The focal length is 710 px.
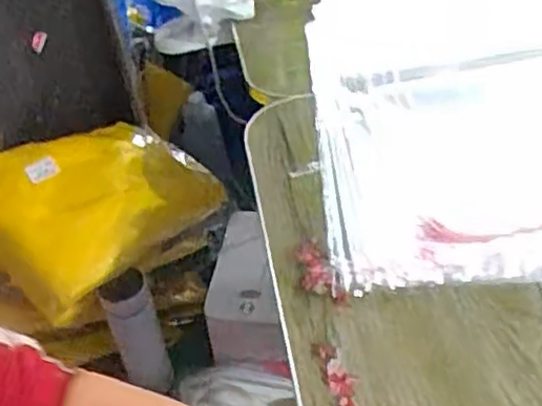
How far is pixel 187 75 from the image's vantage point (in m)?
1.17

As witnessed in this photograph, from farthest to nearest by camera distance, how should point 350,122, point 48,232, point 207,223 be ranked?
point 207,223 > point 48,232 > point 350,122

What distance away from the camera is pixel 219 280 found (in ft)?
3.38

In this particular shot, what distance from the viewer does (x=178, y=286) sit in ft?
3.40

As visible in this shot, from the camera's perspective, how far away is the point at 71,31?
97.0cm

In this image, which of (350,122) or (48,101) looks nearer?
(350,122)

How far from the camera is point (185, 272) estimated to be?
40.33 inches

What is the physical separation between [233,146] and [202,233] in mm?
288

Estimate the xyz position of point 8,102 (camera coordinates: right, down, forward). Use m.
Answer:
(-0.377, -0.145, 1.015)

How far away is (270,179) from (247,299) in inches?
13.83

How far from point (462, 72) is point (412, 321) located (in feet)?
1.09

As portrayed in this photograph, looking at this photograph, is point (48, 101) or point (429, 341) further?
point (48, 101)

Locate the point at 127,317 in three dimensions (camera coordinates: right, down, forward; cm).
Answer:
(-17.2, 13.8, 85.5)

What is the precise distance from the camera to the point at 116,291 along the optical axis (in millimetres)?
854

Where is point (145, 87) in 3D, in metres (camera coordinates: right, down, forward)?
(-0.213, -0.196, 1.206)

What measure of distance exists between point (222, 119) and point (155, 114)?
132mm

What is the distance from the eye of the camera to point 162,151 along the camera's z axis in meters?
0.97

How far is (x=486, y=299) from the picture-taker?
52.8cm

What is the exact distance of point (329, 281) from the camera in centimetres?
55.8

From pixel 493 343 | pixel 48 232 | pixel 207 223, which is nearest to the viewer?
pixel 493 343

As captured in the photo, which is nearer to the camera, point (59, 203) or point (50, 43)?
point (59, 203)

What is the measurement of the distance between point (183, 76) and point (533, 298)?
0.78m

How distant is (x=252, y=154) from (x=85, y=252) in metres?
0.29
